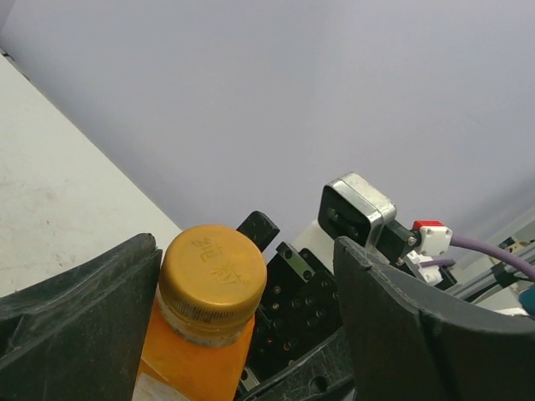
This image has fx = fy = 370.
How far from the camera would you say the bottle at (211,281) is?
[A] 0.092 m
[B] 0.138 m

[B]

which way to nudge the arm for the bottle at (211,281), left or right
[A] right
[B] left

[B]

